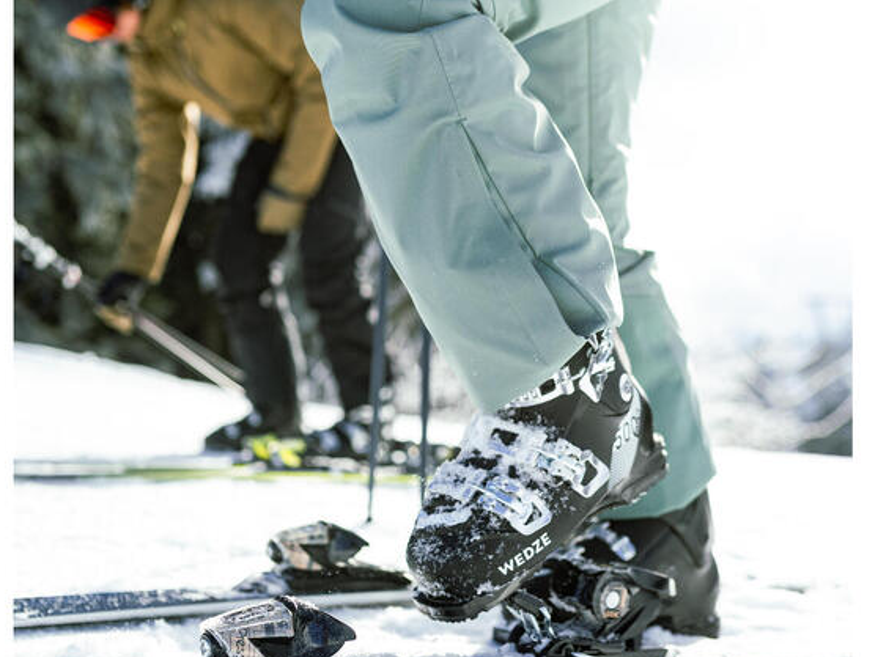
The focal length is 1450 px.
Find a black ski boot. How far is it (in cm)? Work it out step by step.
Pixel: (532, 483)
Endpoints: (416, 602), (633, 379)
Span in pixels = √((633 - 416)² + (602 - 379)²) = 311 px
True span ≈ 31.2 cm
Distance from the camera = focal length × true span / span in pixels = 1450 × 31.2 / 311 = 145.5 cm
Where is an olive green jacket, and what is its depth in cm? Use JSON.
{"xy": [224, 79], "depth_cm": 363.8}
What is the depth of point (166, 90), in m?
3.842
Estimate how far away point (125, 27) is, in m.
3.581
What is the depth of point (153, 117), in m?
3.916
